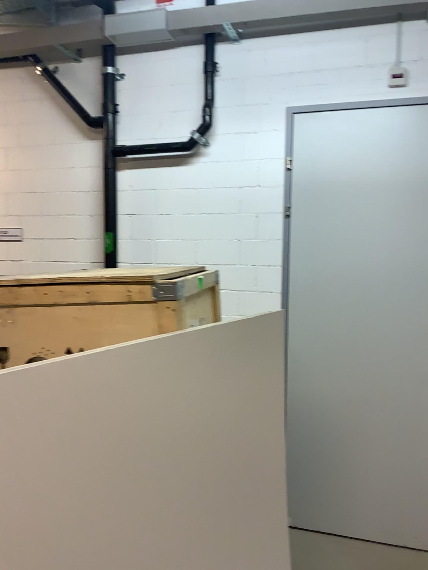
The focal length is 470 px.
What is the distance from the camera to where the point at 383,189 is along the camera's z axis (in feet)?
8.02

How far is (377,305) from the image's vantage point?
2.49 meters

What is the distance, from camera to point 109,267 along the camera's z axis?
2.87 meters

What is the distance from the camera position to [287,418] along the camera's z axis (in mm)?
2658

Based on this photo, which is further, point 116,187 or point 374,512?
point 116,187

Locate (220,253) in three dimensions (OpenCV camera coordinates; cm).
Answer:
(4, -14, 273)

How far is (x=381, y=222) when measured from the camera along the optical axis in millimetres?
2461

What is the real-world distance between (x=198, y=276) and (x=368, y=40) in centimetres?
182

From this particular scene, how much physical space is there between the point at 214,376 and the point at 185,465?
9.0 inches

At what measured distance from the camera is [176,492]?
1.12 m

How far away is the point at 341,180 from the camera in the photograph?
251cm

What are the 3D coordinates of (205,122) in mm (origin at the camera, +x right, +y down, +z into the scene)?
(-46, -899, 2723)

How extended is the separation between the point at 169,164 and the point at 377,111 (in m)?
1.17

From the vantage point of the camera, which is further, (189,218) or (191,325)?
(189,218)

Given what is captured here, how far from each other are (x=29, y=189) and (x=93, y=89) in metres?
0.77

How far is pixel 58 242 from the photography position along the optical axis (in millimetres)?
3029

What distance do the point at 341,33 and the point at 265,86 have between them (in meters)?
0.46

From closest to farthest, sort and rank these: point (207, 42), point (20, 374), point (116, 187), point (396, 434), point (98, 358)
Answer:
point (20, 374), point (98, 358), point (396, 434), point (207, 42), point (116, 187)

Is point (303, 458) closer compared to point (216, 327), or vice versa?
point (216, 327)

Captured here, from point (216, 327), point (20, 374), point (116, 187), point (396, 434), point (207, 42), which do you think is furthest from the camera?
point (116, 187)

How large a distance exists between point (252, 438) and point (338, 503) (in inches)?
60.8

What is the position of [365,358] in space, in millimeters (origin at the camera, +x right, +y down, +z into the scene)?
(811, 425, 2520)

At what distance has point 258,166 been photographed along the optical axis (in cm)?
265
